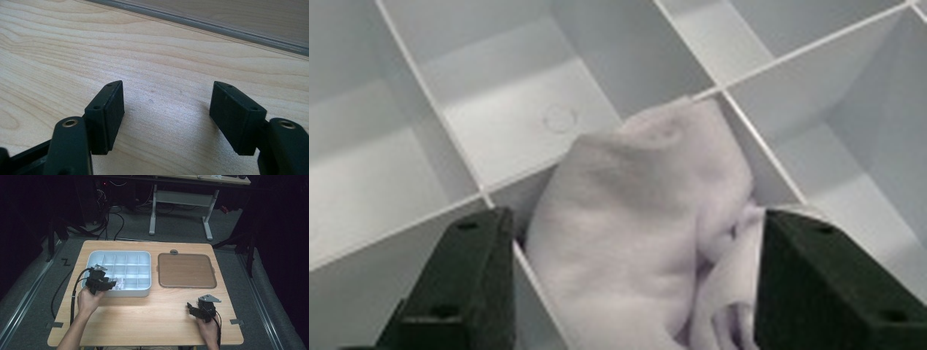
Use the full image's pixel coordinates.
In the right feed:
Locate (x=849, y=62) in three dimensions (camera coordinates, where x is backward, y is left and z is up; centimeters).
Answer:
(-25.0, -8.4, 4.0)

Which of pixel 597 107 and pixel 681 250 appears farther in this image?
pixel 597 107

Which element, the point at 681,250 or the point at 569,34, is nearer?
the point at 681,250

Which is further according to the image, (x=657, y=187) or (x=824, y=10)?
(x=824, y=10)

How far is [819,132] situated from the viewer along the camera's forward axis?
0.923ft

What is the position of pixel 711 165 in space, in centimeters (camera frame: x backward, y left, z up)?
(-19.9, -2.8, 0.2)

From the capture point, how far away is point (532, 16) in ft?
0.929

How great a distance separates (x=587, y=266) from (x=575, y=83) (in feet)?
0.366

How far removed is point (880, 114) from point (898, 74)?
0.71 inches

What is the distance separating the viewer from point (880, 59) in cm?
25.4

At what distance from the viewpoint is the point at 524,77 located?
276 mm

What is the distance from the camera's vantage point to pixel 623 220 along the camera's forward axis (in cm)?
19.2

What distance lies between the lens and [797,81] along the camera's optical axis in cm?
23.7

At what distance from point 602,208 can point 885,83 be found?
0.425ft

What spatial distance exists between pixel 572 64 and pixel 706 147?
0.335 ft

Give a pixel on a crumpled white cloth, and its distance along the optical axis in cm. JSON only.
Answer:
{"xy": [645, 238], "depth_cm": 19.1}

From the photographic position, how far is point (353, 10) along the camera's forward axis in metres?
0.225

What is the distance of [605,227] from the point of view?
0.625 ft
